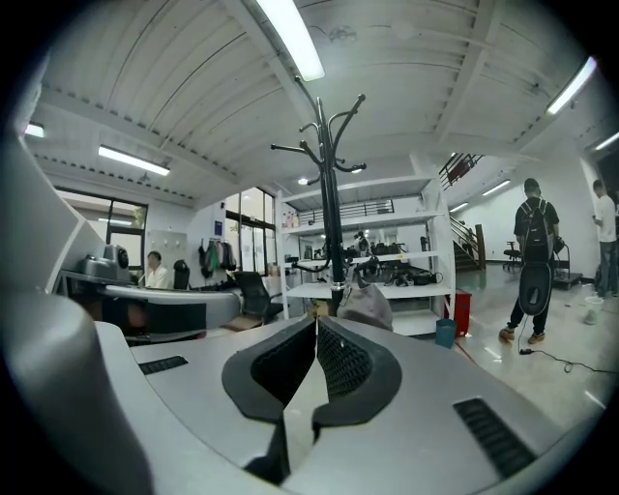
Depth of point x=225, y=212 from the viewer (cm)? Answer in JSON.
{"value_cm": 418.1}
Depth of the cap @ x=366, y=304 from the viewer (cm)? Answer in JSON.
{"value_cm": 29.5}
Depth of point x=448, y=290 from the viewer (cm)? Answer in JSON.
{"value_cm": 112.3}
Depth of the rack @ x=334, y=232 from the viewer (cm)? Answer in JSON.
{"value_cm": 41.0}
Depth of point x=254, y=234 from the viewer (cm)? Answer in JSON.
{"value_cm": 548.8}
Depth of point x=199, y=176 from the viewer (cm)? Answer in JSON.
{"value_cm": 231.1}
